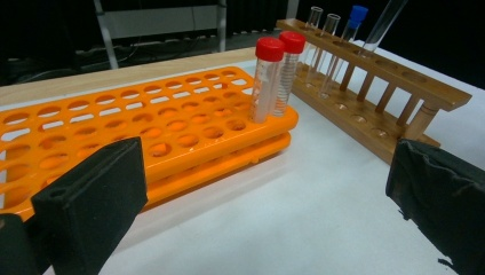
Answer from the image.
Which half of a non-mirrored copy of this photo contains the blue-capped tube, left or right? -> right
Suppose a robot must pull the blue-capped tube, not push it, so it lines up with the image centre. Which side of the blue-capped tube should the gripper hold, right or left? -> left
